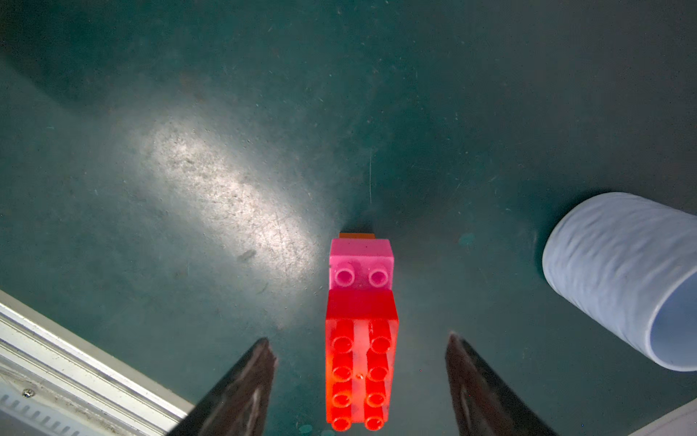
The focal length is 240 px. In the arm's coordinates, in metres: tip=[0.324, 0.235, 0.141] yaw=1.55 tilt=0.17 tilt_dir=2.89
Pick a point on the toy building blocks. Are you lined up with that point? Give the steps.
Toy building blocks: pixel (361, 339)
Spot straight below the gripper: (351, 324)
Error right in the picture ≈ 0.004 m
Error up in the picture ≈ -0.008 m
Picture right, in the arm's axes = (cos(yaw), sin(yaw)) = (cos(1.55), sin(1.55)) = (0.021, 1.000)
Picture up, in the arm's axes = (-sin(yaw), cos(yaw)) = (-1.000, 0.021)
Move = error right * picture right + error up * picture up = 0.004 * (0.021, 1.000) + (-0.008) * (-1.000, 0.021) = (0.008, 0.004) m
New position = tip + move = (0.324, 0.235) + (0.008, 0.004) = (0.332, 0.239) m
Distance to move = sqrt(0.008^2 + 0.004^2) = 0.009 m
Lined up (within 0.02 m)? 0.009 < 0.02, so yes
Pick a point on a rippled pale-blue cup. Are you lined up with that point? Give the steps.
Rippled pale-blue cup: pixel (618, 272)
Spot straight below the gripper: (351, 324)
Error right in the picture ≈ 0.196 m
Error up in the picture ≈ -0.013 m (measured in the arm's xy plane; from this camera angle, the point appears above the landing spot)
Picture right, in the arm's axes = (cos(yaw), sin(yaw)) = (cos(1.55), sin(1.55)) = (0.021, 1.000)
Picture up, in the arm's axes = (-sin(yaw), cos(yaw)) = (-1.000, 0.021)
Move = error right * picture right + error up * picture up = 0.196 * (0.021, 1.000) + (-0.013) * (-1.000, 0.021) = (0.017, 0.196) m
New position = tip + move = (0.324, 0.235) + (0.017, 0.196) = (0.341, 0.431) m
Distance to move = sqrt(0.017^2 + 0.196^2) = 0.197 m
Lined up (within 0.02 m)? 0.197 >= 0.02, so no
